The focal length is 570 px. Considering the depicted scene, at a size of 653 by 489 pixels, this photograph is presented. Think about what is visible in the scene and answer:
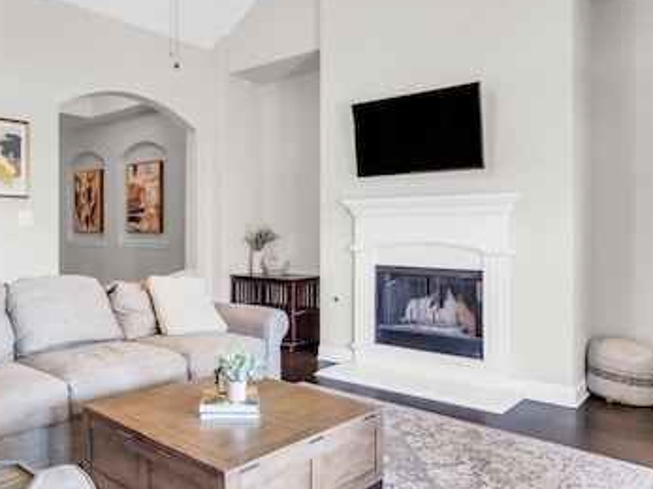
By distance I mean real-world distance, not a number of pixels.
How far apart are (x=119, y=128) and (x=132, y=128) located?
1.06ft

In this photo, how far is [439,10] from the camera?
15.1 ft

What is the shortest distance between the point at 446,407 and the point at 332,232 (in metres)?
1.85

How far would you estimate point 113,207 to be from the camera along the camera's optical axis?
312 inches

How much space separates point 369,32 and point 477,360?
2.80 meters

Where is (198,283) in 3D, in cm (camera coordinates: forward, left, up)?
(403, 93, -28)

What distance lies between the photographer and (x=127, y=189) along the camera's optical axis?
775 cm

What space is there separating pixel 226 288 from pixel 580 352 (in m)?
3.37

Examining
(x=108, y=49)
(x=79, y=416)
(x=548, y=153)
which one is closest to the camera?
(x=79, y=416)

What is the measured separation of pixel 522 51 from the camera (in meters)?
4.27

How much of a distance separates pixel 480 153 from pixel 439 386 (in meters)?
1.76

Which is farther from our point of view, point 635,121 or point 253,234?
point 253,234

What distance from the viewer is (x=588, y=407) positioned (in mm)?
4199

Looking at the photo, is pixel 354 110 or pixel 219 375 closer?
pixel 219 375

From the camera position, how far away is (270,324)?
3.92 meters

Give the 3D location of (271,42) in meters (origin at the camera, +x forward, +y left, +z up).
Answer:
(5.63, 0.56, 2.02)

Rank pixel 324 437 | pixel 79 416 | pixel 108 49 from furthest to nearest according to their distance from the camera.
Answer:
pixel 108 49 > pixel 79 416 > pixel 324 437

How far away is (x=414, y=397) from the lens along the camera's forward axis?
4.25 meters

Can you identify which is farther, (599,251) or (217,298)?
(217,298)

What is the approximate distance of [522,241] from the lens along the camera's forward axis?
4365mm

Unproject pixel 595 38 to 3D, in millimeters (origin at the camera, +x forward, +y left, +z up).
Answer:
(4597, -1985, 1556)

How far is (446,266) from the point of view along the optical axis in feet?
15.4

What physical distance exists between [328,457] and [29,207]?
3.47m
